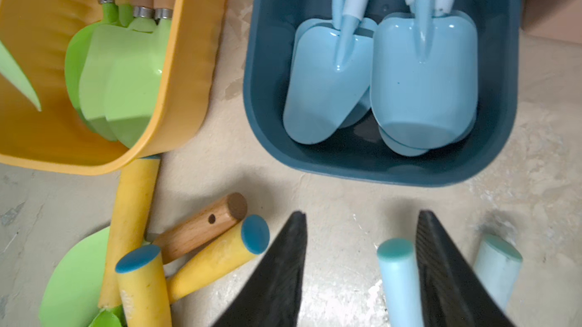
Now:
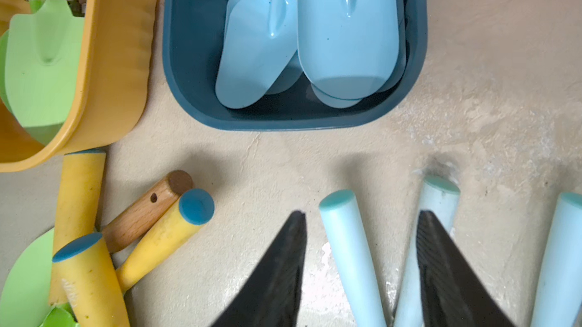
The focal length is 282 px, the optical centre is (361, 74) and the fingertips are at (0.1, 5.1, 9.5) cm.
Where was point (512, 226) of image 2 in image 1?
[570, 299]
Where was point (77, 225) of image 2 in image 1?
[131, 230]
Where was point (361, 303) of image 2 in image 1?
out of view
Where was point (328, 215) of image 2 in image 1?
[387, 267]
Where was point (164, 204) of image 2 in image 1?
[222, 227]
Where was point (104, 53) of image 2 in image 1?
[181, 68]
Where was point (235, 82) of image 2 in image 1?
[303, 116]
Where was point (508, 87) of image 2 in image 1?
[575, 152]
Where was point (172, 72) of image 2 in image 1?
[252, 102]
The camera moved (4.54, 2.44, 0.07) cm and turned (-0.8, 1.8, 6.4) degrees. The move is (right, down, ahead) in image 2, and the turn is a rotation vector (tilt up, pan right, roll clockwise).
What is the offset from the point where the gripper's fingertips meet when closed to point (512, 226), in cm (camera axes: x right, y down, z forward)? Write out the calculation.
Same point in image 1: (570, 299)
Lens distortion: small
Corrected for the turn = (570, 299) rotated by (0.8, -1.8, -6.4) degrees = (577, 264)
Parallax in x = 577 - 512 = 65 px
Pixels from centre = 577 - 361 = 216 px
Depth = (focal length × move right - pixels from centre × move ahead) / parallax = (282 × 4.54 - 216 × 0.07) / 65 = (1280.28 - 15.12) / 65 = 1265.16 / 65 = 19.5 cm
Right of the camera ≈ 10.6 cm
Down from the camera ≈ 9.9 cm
Offset = (right, down, depth) - fingertips = (10.6, 9.9, 19.5) - (0.1, 5.1, 9.5) = (10.5, 4.8, 10.0) cm
Between the fingers? no
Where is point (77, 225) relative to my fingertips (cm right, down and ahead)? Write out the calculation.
Same point in image 1: (131, 230)
Lens distortion: small
Corrected for the turn = (131, 230) rotated by (0.8, -1.8, -6.4) degrees = (137, 254)
Parallax in x = 137 - 77 = 60 px
Pixels from centre = 137 - 361 = -224 px
Depth = (focal length × move right - pixels from centre × move ahead) / parallax = (282 × 4.54 - (-224) × 0.07) / 60 = (1280.28 - (-15.68)) / 60 = 1295.96 / 60 = 21.6 cm
Right of the camera ≈ -21.9 cm
Down from the camera ≈ 10.8 cm
Offset = (right, down, depth) - fingertips = (-21.9, 10.8, 21.6) - (0.1, 5.1, 9.5) = (-22.0, 5.7, 12.1) cm
Between the fingers? no
